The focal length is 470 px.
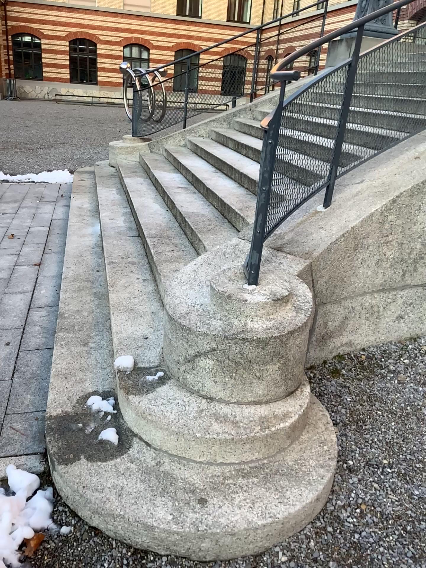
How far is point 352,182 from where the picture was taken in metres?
2.94

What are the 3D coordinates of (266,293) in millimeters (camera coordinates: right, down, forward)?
(237, 66, 2061)

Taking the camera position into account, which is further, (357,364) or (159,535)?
(357,364)

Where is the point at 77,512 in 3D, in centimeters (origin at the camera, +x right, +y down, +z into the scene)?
(-52, 90, 181)

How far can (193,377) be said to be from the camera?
6.80 feet

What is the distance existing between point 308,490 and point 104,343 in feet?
4.57

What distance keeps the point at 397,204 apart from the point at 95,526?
2290 mm

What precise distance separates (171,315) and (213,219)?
69.0 inches

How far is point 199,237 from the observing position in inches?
135

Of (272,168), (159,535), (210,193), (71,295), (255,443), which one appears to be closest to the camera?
(159,535)

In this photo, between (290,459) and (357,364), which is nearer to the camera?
(290,459)

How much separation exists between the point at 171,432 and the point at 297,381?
0.62 metres

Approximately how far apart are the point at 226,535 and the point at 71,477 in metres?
0.64

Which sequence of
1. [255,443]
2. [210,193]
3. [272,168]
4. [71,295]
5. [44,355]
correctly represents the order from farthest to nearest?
1. [210,193]
2. [71,295]
3. [44,355]
4. [272,168]
5. [255,443]

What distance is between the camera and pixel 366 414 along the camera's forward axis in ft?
8.06

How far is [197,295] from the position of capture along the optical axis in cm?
223

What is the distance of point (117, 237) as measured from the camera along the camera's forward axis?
4.11 metres

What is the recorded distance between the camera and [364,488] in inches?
79.3

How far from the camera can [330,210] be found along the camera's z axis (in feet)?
9.15

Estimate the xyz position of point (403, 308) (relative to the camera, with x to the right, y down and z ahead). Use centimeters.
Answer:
(127, 20, 311)

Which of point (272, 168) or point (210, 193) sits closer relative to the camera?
point (272, 168)

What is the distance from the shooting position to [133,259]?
139 inches

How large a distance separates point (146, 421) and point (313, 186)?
1.59m
